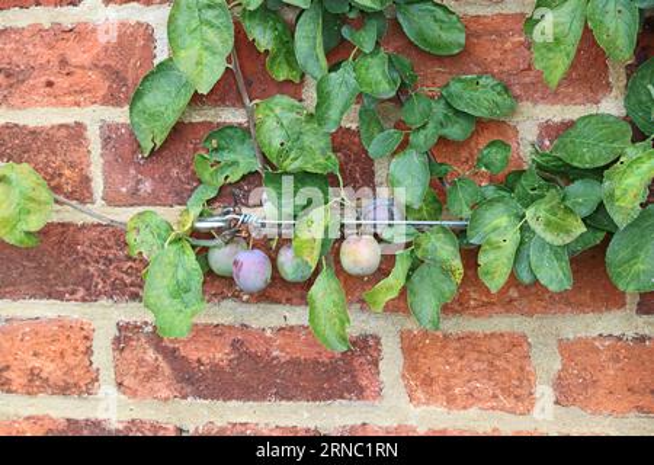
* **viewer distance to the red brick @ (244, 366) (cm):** 122
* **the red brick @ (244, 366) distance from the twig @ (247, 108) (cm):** 22
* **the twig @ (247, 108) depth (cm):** 119
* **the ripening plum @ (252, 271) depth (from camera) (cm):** 115
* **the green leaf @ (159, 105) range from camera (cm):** 118
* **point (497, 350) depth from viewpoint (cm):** 119
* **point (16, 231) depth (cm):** 117
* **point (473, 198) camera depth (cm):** 115
